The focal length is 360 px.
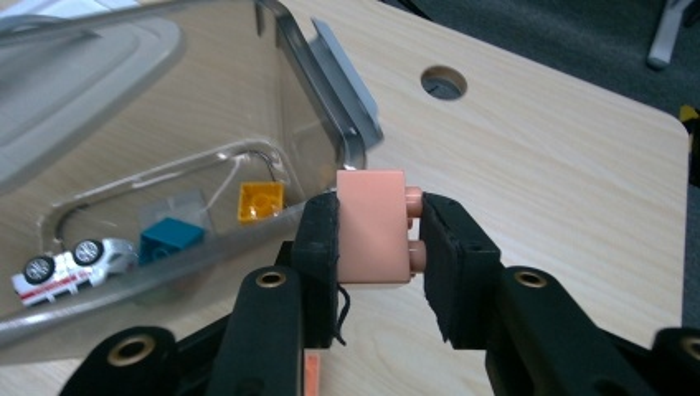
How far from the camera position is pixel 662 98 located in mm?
1291

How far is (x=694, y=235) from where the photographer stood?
3.618ft

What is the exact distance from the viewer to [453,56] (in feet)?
1.29

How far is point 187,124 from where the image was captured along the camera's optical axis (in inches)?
11.53

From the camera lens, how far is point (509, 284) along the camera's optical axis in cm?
6.9

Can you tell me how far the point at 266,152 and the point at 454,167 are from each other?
0.560 ft

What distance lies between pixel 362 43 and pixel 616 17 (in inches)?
65.42

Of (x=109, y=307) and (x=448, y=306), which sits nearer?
(x=448, y=306)

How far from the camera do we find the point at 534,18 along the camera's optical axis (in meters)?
1.45

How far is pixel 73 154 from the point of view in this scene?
305mm

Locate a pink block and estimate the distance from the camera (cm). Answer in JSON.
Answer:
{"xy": [373, 226], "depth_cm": 10.3}

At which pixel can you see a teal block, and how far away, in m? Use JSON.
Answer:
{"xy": [170, 238], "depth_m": 0.249}

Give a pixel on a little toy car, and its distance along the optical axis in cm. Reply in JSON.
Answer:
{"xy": [70, 266], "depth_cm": 22.1}

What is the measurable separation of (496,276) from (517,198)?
0.27 m

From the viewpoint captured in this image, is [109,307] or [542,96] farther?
[542,96]

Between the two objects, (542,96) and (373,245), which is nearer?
(373,245)

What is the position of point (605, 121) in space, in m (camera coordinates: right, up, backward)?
(0.264, 0.079, -0.368)

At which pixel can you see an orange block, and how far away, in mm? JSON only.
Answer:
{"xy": [260, 202], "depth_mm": 277}

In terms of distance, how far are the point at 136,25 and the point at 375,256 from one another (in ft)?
0.67

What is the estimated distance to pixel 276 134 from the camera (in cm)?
31.3

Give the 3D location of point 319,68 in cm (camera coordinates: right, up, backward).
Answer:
(-1.7, 7.1, -19.8)
